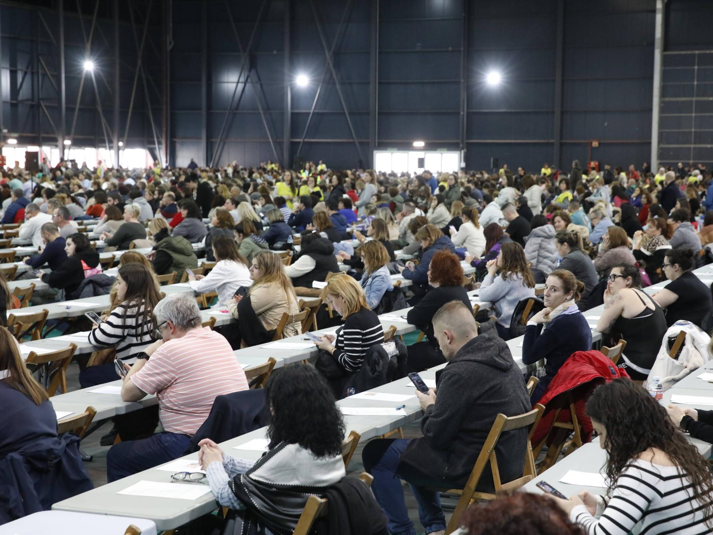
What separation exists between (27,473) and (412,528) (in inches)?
64.7

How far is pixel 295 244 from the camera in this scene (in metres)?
11.7

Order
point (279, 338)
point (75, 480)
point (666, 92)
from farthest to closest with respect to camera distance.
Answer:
1. point (666, 92)
2. point (279, 338)
3. point (75, 480)

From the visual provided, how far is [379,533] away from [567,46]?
25.4m

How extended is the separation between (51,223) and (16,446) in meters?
5.52

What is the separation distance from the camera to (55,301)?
381 inches

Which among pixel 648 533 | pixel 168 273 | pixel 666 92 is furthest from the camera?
pixel 666 92

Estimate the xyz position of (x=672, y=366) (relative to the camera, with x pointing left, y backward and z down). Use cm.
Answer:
(-176, -487, 55)

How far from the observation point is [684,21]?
81.4ft

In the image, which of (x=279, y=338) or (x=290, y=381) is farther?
(x=279, y=338)

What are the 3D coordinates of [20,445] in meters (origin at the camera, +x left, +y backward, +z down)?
(1.27, -3.35, 0.67)

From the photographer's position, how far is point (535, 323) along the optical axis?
4.84 metres

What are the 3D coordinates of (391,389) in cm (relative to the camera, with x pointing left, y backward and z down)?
(-18, -461, 64)

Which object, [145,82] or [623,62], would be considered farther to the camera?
[145,82]

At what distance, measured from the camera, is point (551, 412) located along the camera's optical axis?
165 inches

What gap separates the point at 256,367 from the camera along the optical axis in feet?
14.9

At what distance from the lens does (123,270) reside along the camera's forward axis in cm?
505

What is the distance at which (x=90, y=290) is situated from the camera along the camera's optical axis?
7.80m

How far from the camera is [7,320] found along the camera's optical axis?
20.1 ft

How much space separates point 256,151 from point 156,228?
21884mm

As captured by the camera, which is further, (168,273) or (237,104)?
(237,104)

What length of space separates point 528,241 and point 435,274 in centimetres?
312

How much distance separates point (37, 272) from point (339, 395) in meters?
5.32
